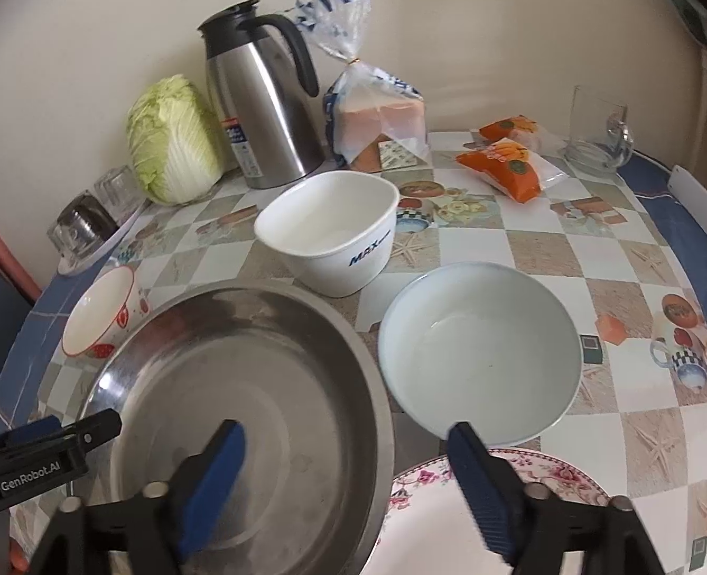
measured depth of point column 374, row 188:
27.0 cm.
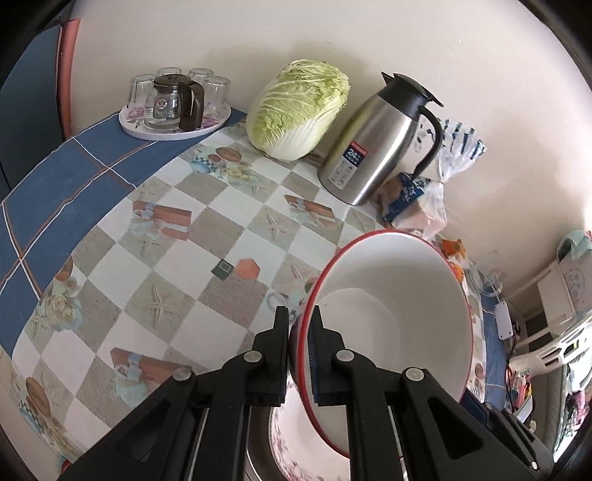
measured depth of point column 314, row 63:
28.2 cm.
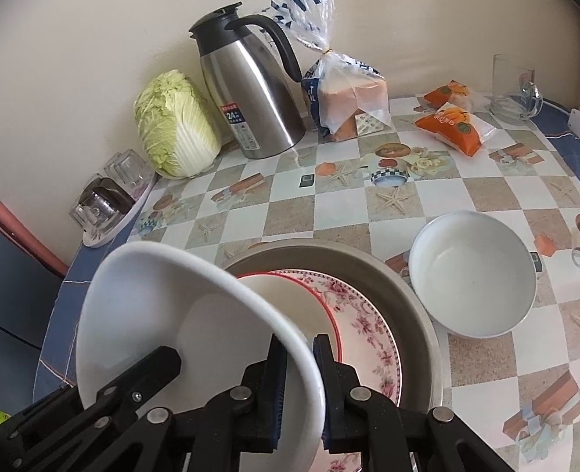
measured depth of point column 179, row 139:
42.3 cm.
